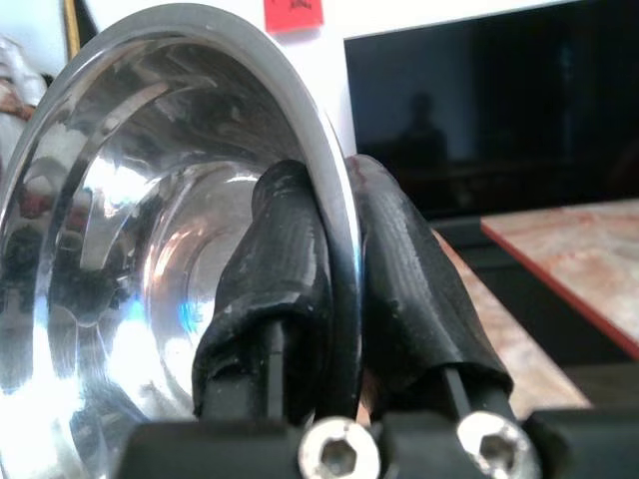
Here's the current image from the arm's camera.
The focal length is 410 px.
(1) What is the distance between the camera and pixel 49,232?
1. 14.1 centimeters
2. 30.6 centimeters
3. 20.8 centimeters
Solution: 1
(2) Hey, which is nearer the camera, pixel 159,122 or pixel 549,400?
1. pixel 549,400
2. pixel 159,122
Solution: 2
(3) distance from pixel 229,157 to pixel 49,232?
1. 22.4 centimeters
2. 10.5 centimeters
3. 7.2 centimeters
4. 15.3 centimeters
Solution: 3
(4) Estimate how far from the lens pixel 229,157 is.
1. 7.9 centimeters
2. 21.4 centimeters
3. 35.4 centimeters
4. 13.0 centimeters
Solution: 4
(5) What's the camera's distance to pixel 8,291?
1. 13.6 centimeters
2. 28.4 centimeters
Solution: 1
